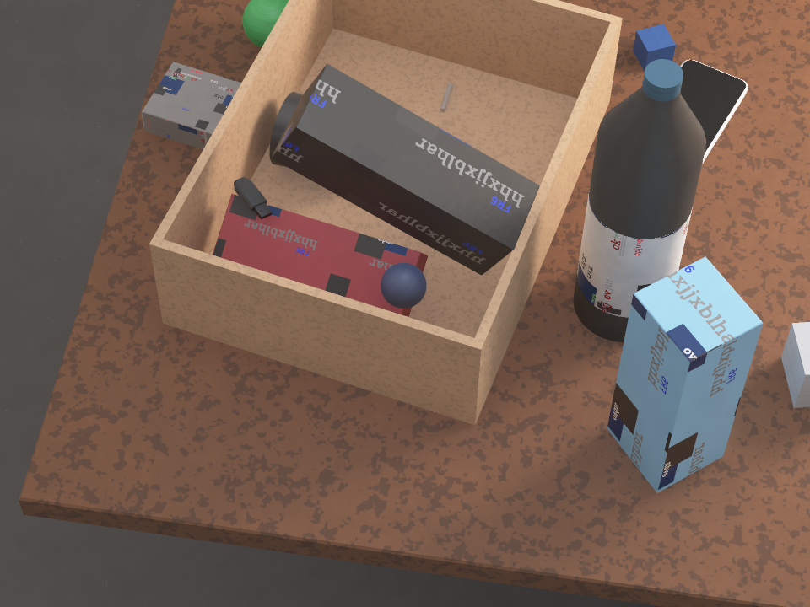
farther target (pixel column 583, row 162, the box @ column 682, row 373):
pixel column 583, row 162
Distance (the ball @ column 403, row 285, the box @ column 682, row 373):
0.27m
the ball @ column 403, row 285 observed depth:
1.58m
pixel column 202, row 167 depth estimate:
1.62m
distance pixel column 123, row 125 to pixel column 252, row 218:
1.01m
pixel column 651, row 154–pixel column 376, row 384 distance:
0.33m
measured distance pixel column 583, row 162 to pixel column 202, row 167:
0.38m
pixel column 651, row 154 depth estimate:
1.46m
